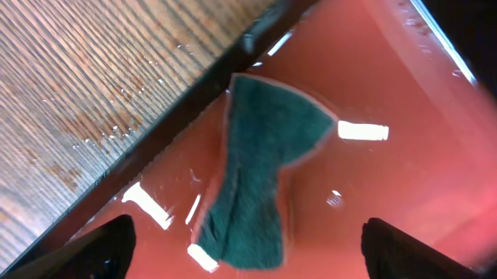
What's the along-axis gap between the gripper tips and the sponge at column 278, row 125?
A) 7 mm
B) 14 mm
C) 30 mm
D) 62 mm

C) 30 mm

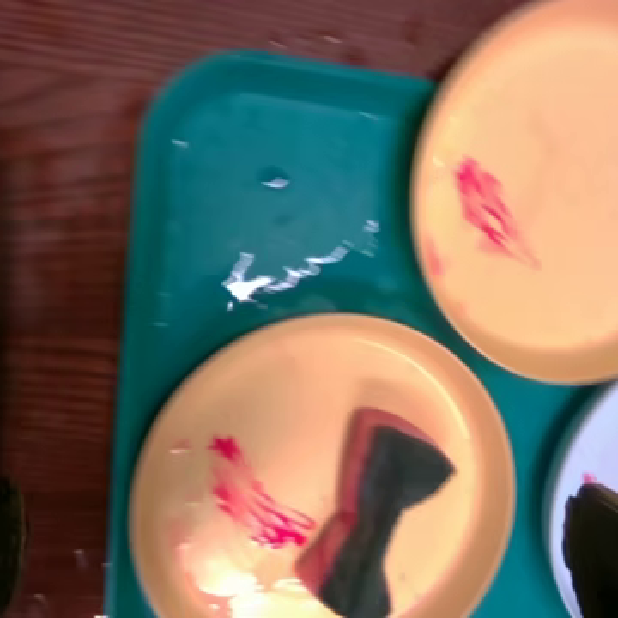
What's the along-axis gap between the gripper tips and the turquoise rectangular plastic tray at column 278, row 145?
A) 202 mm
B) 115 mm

A) 202 mm

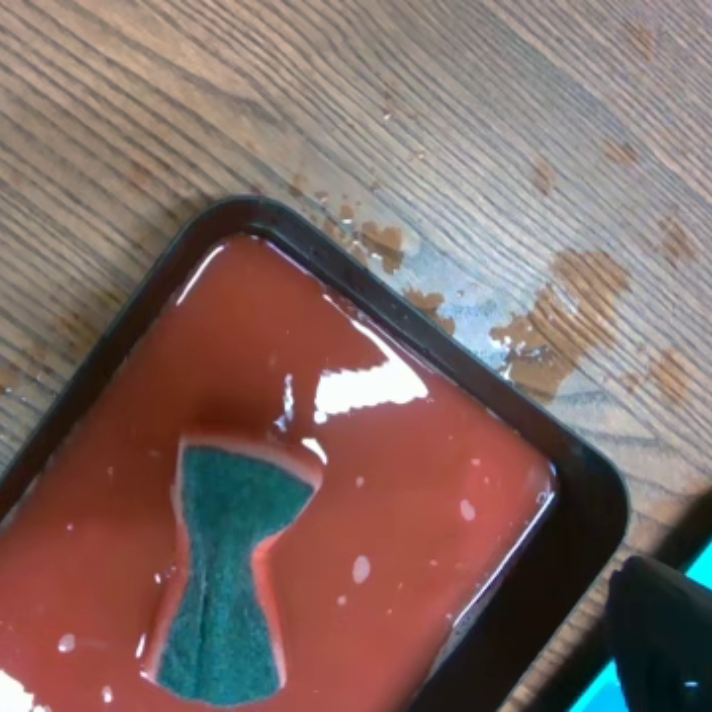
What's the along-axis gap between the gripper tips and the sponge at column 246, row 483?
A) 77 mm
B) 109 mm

B) 109 mm

